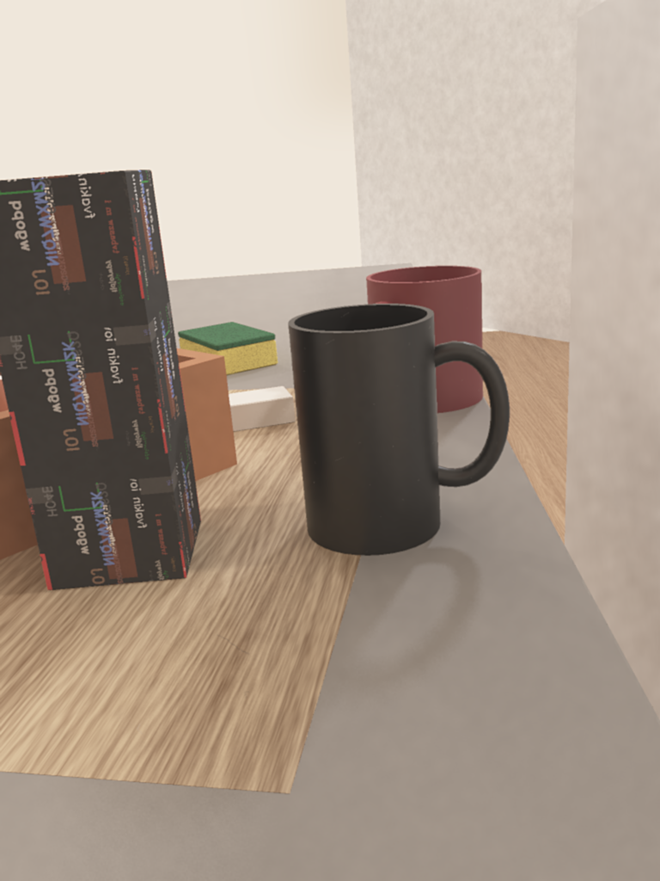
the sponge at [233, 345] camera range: 76.7 cm
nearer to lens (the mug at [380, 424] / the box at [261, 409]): The mug
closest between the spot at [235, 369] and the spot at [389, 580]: The spot at [389, 580]
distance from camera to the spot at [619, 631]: 132.3 cm
